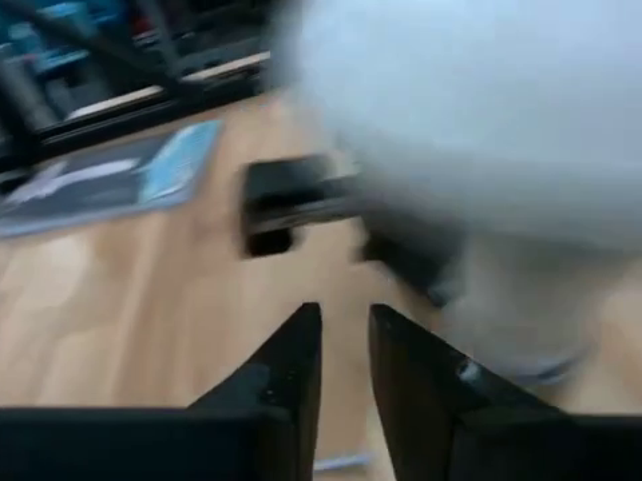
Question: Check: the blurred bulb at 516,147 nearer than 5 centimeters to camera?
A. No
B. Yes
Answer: A.

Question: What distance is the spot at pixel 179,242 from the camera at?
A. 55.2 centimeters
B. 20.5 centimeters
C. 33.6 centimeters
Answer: C.

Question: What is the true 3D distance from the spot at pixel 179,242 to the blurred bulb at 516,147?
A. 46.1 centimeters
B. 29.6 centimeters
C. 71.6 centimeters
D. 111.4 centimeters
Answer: B.

